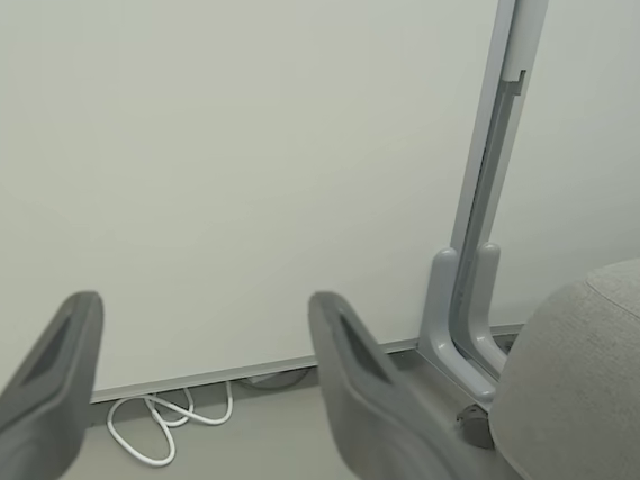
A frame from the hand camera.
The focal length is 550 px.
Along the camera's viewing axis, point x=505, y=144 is 34 in out.
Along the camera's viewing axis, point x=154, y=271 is 28 in out.
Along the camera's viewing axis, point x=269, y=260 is 30 in out.
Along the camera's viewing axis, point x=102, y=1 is 22 in out.
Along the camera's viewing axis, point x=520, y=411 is 25 in out.
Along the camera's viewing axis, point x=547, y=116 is 34 in out.
